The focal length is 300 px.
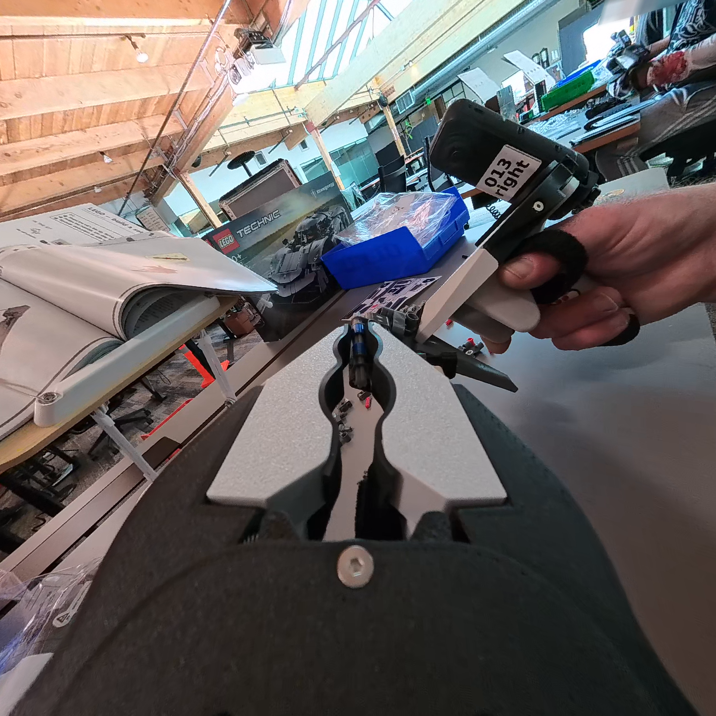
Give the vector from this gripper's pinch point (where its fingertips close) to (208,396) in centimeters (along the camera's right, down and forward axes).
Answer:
(-30.7, 9.5, 46.6)

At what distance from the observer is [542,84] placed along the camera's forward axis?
219.3 centimetres

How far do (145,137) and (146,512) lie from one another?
7020 millimetres

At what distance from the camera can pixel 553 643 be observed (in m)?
0.04

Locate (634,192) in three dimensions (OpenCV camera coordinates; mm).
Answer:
(431, -257, 468)

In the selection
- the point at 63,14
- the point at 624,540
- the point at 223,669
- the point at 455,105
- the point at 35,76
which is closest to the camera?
the point at 223,669

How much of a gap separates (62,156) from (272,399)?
6614mm

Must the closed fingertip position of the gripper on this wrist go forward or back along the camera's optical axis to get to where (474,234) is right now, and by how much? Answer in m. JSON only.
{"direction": "forward", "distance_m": 0.505}

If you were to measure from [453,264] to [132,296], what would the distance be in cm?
50.2

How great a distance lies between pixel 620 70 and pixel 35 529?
16.138ft

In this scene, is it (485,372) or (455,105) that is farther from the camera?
(455,105)

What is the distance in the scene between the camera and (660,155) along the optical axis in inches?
61.33

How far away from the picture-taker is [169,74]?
4.20 metres

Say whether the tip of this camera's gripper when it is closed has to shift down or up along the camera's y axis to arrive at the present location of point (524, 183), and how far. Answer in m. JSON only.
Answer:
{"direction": "up", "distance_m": 0.118}

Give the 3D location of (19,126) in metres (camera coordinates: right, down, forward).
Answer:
(-4.266, -2.909, 3.782)

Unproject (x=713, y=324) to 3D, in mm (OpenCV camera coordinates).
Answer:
(1274, -118, 1077)

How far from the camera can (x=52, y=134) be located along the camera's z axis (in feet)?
13.71

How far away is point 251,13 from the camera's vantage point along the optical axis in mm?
3782

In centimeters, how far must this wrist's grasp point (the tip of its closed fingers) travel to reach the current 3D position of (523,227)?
11.4

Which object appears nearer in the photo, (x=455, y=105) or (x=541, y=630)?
(x=541, y=630)

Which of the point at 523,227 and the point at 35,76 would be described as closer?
the point at 523,227

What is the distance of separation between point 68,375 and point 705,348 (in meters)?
0.50

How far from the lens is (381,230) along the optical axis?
2.148 feet

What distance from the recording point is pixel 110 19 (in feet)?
9.03

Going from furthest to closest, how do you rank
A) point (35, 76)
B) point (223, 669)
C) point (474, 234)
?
point (35, 76) → point (474, 234) → point (223, 669)

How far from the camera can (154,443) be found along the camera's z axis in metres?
0.55

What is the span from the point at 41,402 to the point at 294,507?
0.30m
